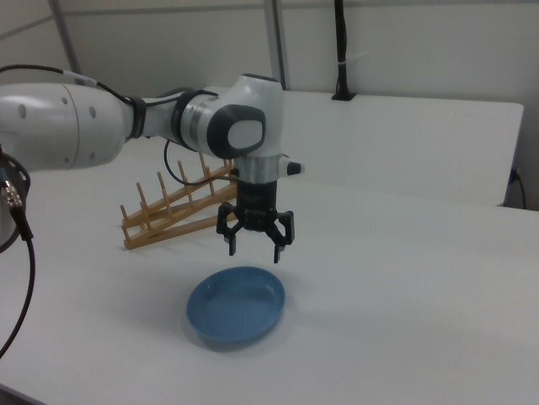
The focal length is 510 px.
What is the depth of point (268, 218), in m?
0.947
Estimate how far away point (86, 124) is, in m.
0.625
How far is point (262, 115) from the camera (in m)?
0.836
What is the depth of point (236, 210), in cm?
95.9
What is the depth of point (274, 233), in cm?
95.3
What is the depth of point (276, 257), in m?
0.971
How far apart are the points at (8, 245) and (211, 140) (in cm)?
33.9
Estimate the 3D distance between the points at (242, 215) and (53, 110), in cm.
43.2
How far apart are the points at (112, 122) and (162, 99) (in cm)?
21.2
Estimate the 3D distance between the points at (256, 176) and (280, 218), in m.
0.102
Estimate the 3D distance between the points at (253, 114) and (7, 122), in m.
0.366
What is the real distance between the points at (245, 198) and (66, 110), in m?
0.378
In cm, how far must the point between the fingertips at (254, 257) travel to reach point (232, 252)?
4.5
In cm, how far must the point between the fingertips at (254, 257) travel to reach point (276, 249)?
5.7
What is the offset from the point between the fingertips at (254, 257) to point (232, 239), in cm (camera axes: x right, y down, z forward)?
-4.4, -3.7, -0.9
